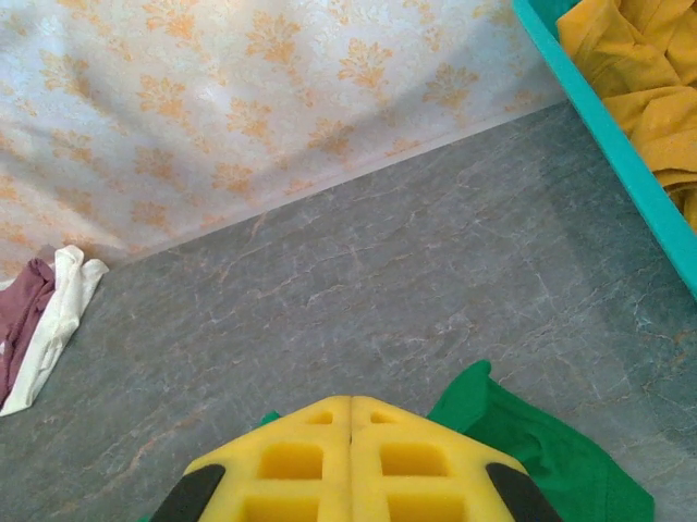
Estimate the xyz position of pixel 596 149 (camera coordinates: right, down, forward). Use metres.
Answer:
(0.211, -0.094, 0.366)

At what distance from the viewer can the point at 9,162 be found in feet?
1.708

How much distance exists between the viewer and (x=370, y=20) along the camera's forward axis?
399 mm

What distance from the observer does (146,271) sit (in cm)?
57.3

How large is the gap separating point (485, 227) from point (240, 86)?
0.957 feet

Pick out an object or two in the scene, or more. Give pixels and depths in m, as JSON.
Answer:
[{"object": "orange-flowered back wall", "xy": [218, 98], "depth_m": 0.459}]

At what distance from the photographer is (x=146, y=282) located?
55.6 cm

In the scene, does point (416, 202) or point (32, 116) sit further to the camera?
point (32, 116)

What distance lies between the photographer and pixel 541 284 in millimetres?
315

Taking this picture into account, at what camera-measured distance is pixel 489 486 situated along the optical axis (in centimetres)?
5.7

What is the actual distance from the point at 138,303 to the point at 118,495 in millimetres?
231

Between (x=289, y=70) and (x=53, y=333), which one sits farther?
(x=53, y=333)

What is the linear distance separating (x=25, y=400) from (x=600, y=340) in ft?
1.998

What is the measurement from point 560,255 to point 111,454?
442 mm

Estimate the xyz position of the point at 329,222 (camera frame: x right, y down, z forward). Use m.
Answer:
(-0.026, -0.038, 0.464)

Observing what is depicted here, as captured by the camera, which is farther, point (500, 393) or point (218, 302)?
point (218, 302)

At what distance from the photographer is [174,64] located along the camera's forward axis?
0.429 m

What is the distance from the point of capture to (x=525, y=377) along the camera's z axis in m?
0.282
